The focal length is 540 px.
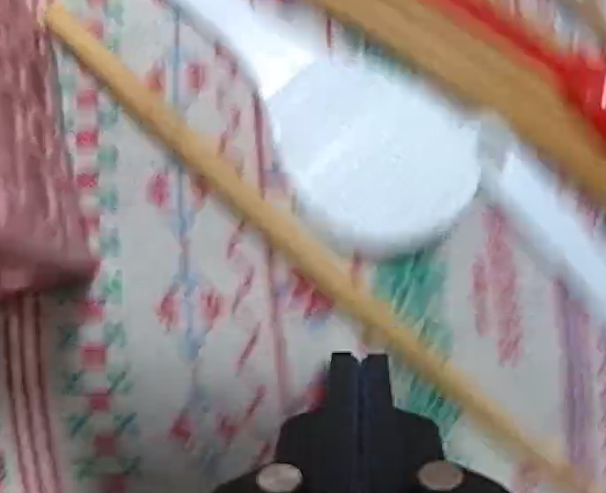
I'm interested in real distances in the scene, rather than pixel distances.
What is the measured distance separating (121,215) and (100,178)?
0.045 feet

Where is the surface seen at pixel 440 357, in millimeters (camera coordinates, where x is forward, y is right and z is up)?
(157, 41, -33)

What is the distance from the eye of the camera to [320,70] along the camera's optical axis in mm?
165

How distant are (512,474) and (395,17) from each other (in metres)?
0.154

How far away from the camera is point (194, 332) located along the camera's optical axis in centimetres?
15.1

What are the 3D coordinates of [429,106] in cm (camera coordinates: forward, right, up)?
(16.7, 4.0, 4.5)

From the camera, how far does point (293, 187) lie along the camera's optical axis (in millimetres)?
159

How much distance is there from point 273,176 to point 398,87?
0.050 m

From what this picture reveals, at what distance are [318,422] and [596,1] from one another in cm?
18.5

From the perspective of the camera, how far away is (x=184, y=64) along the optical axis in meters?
0.163

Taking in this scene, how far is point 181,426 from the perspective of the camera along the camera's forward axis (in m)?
0.146

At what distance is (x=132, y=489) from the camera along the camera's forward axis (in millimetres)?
142

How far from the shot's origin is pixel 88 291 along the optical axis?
0.151m

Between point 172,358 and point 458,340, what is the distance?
0.275 ft

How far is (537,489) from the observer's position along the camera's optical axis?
5.85 inches

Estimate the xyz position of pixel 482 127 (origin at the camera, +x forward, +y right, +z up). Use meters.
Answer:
(0.168, 0.058, 0.039)

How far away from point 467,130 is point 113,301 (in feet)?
0.401

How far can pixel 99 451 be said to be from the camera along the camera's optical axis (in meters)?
0.144
